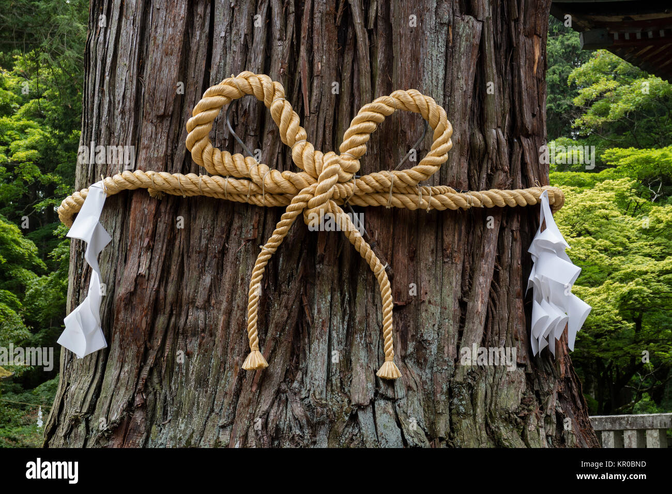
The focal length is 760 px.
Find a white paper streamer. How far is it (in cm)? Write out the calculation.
Position in the image: (89, 308)
Opposite edges: (81, 357), (94, 183)
Span in pixels = sqrt((94 - 81)**2 + (357 - 183)**2) = 174 px
True span ~ 72.0 cm
Distance from the camera = focal length * true span / span in pixels = 760 * 72.0 / 174 = 314.5 cm
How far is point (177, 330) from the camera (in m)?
3.142
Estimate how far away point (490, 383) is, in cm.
313.1
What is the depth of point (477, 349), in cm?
315.0
